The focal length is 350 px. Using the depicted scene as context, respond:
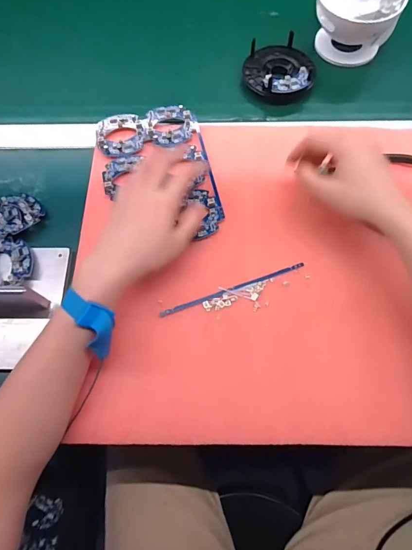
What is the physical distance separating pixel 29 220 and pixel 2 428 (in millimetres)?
235

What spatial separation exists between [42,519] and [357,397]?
62.9 centimetres

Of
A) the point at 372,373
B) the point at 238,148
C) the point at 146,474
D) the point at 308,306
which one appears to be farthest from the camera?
the point at 146,474

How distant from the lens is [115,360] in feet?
1.158

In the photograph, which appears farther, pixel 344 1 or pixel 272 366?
pixel 344 1

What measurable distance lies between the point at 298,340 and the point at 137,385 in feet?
0.567

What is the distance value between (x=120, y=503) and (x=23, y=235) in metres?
0.409

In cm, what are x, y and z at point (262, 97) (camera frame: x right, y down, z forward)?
(8.2, -25.6, 50.5)

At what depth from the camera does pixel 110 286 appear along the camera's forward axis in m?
0.326

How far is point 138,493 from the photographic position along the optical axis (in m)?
0.515

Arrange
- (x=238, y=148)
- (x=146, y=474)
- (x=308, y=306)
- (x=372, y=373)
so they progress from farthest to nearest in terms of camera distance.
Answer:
(x=146, y=474)
(x=238, y=148)
(x=308, y=306)
(x=372, y=373)

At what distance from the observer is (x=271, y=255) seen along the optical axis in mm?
401

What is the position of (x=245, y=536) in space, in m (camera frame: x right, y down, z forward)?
(0.062, 0.409, 0.535)

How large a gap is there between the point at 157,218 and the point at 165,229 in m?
0.013

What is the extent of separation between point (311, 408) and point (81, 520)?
1.811 feet

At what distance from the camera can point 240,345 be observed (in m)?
0.367

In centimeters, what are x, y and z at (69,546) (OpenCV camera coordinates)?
(-24.6, 49.0, 62.4)

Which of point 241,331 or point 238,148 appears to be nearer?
point 241,331

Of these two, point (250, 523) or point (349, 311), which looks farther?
point (250, 523)

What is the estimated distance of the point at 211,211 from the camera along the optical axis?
415mm

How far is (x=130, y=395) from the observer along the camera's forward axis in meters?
0.347

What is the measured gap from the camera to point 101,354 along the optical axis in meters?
0.318

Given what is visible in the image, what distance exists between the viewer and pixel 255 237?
407 millimetres
